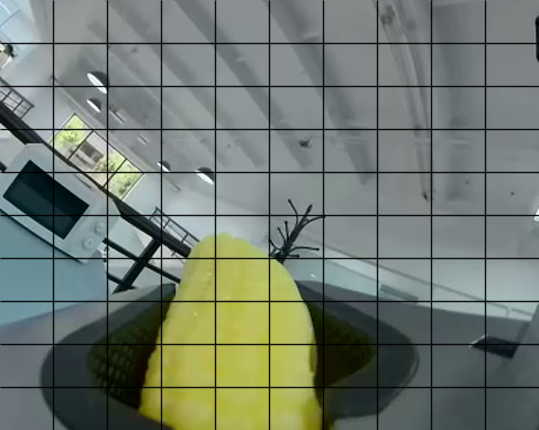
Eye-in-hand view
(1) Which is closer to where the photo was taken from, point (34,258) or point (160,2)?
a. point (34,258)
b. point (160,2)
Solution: a. point (34,258)
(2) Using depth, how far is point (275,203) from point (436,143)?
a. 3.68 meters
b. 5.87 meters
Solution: a. 3.68 meters
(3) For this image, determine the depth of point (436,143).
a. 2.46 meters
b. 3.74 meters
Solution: a. 2.46 meters
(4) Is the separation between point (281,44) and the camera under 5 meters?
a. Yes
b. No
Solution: a. Yes
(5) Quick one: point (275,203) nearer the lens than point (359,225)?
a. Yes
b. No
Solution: b. No
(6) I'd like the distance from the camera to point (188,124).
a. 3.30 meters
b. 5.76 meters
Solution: b. 5.76 meters
